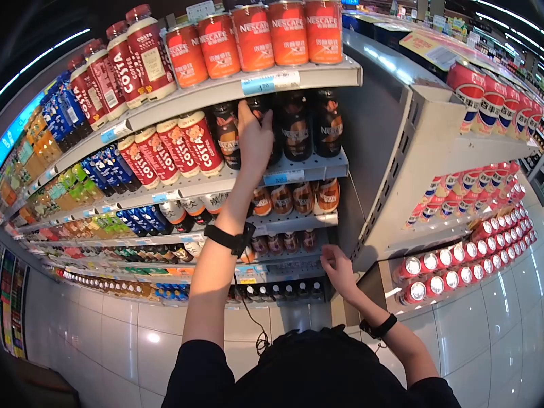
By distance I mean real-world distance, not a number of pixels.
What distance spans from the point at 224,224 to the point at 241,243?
43 millimetres

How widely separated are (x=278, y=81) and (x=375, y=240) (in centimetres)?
39.3

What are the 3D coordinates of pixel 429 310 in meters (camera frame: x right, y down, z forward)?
(1.211, 0.843, 1.125)

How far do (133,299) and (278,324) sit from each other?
49.50 inches

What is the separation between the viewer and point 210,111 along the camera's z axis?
0.35 metres

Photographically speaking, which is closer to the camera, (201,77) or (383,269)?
(201,77)

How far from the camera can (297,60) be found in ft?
0.81

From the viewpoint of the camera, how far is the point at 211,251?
0.30m

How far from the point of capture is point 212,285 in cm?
28.9

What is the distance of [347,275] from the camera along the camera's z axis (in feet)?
1.37

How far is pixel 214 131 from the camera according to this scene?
1.242 feet

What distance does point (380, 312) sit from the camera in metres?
0.35

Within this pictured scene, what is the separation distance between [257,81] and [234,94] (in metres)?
0.04

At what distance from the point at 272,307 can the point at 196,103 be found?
1.41 meters

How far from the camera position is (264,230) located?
0.60 m

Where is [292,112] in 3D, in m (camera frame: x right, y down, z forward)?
(0.034, -0.159, 0.338)

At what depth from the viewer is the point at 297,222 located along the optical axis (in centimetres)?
59.2

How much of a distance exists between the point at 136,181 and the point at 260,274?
77.1 cm

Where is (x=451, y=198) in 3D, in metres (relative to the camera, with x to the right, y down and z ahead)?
(0.450, -0.014, 0.382)
